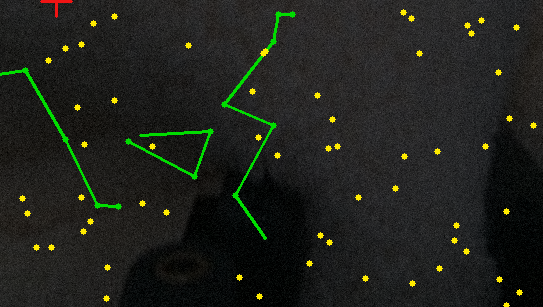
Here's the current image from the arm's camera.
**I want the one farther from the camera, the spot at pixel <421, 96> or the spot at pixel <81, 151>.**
spot at pixel <81, 151>

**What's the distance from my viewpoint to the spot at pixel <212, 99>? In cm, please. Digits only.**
8.0

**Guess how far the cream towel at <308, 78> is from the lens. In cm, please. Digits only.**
7.7

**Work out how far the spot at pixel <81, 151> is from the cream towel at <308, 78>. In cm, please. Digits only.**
4.2

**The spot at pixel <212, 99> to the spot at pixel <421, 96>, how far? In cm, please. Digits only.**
2.5

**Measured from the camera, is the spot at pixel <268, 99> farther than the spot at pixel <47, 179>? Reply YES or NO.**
NO

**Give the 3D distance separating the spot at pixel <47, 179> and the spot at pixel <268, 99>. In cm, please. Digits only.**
4.6

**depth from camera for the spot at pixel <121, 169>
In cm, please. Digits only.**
10.1

